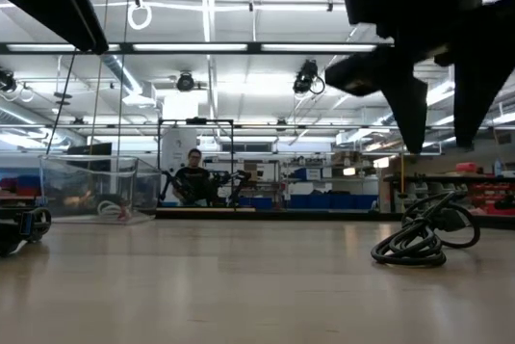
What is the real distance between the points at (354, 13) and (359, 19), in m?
0.01
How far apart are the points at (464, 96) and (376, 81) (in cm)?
6.6
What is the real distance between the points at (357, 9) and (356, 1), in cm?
0.5
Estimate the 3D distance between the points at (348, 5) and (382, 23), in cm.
4.4
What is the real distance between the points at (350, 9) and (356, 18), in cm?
0.9
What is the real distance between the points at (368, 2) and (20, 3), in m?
0.22
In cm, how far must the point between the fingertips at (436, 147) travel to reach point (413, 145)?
1.6
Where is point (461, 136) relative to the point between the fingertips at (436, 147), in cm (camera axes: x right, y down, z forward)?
0.4, -0.6, -1.9
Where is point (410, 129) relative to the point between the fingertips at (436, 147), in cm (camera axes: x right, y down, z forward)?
-1.1, -1.5, 1.3
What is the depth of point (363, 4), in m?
0.22
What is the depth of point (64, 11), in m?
0.20
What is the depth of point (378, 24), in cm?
25.1
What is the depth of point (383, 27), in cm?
25.3
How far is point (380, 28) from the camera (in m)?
0.26
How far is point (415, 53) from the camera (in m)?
0.25
